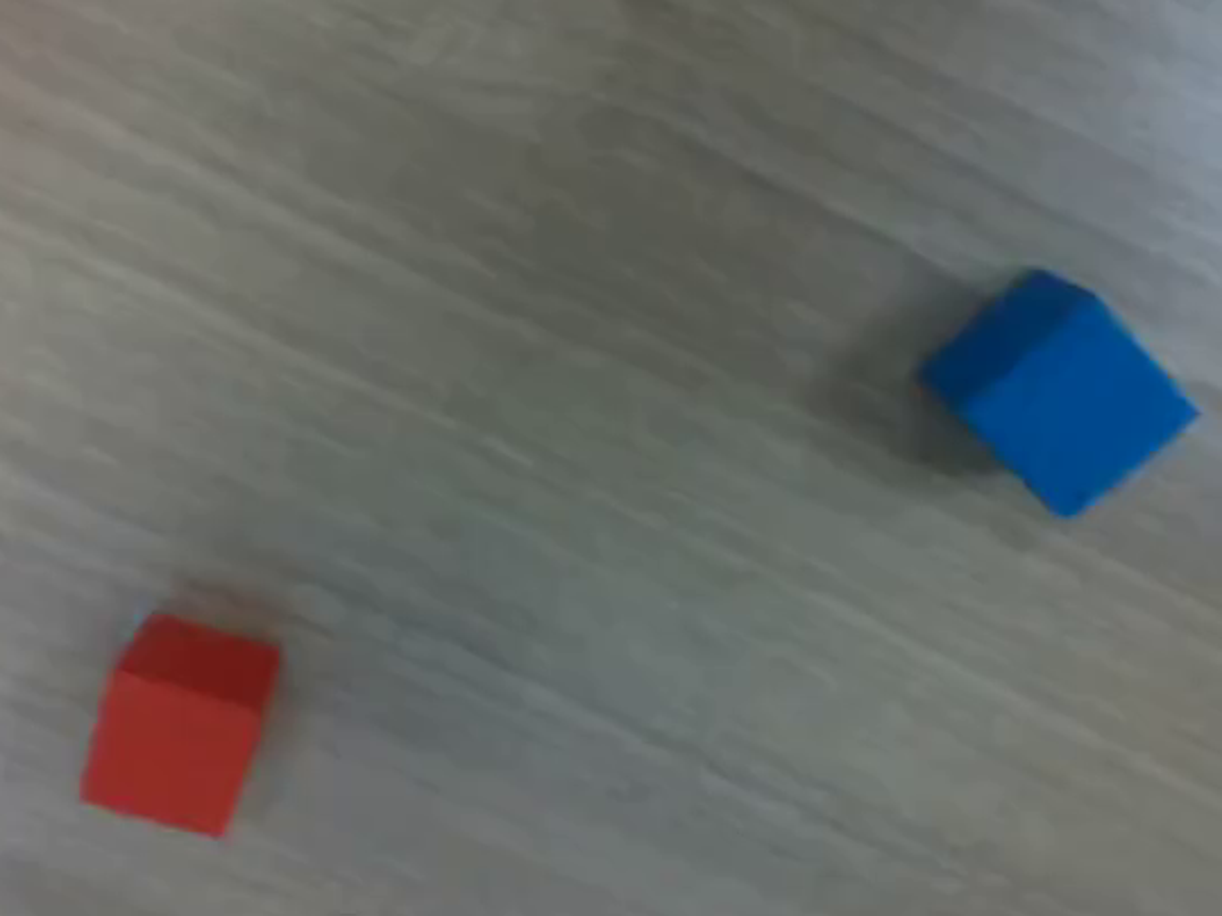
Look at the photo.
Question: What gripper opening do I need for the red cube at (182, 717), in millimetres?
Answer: I'd put it at 26 millimetres.

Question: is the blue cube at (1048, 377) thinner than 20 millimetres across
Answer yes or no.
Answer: No.

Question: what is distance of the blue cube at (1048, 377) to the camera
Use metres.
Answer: Its depth is about 0.208 metres.

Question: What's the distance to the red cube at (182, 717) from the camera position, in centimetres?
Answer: The depth is 22.8 centimetres.

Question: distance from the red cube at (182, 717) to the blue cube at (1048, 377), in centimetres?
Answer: roughly 14.6 centimetres

